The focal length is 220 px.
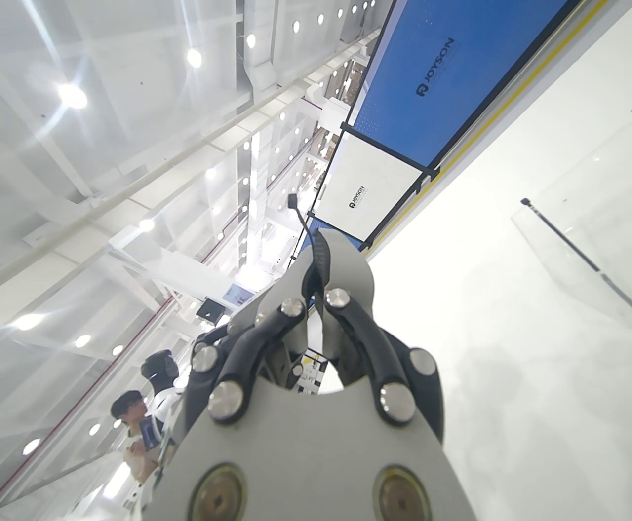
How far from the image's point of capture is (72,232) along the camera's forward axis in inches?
120.67

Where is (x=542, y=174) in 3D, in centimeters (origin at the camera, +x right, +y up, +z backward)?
(23.4, 7.8, -24.0)

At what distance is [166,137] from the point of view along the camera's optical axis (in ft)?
12.527

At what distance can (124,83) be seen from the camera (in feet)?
9.858

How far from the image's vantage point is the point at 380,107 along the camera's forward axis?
195.5 centimetres

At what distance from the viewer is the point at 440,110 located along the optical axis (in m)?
1.862

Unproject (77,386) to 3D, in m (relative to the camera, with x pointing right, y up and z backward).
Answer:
(-4.565, -2.558, -3.960)

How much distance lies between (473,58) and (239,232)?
5.782 metres

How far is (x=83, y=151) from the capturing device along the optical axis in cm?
298.2

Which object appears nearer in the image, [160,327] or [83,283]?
[83,283]

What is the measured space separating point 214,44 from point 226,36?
294 millimetres

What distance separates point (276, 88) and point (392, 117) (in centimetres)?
447.4

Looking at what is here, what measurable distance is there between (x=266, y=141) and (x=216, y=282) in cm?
346.3

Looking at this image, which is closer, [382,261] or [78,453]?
[382,261]

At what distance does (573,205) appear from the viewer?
18.8 centimetres

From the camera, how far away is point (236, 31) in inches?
154.27

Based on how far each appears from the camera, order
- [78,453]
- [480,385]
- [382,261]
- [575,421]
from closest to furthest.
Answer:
[575,421] < [480,385] < [382,261] < [78,453]

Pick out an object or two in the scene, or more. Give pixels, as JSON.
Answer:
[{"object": "zip tie", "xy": [293, 200]}]
